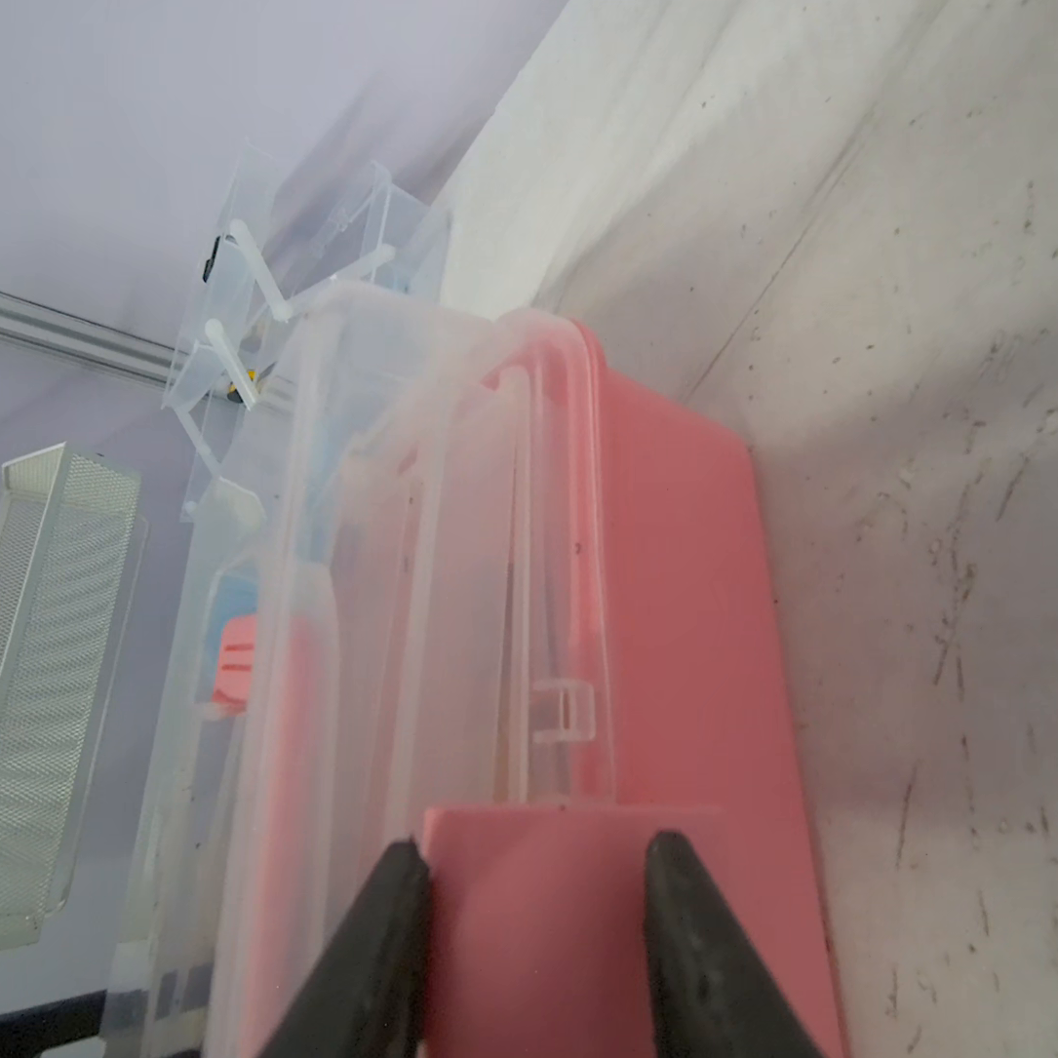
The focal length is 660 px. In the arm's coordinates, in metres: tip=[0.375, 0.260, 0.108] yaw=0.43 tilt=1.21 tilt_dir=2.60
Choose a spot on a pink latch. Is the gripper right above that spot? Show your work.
Pink latch: pixel (547, 942)
Where the gripper would land: (533, 876)
Offset right in the picture ≈ 0.008 m
Offset up in the picture ≈ -0.006 m
Picture right, in the arm's axes = (cos(yaw), sin(yaw)) = (cos(0.43), sin(0.43)) = (0.909, 0.417)
Picture up, in the arm's axes = (-sin(yaw), cos(yaw)) = (-0.417, 0.909)
Move = offset right × picture right + offset up × picture up = 0.008 × (0.909, 0.417) + (-0.006) × (-0.417, 0.909) = (0.010, -0.002) m
Target = tip + move = (0.375, 0.260) + (0.010, -0.002) = (0.385, 0.258) m
Distance to move = √(0.010² + (-0.002)²) = 0.010 m
Lined up (within 0.02 m)? 0.010 < 0.02, so yes
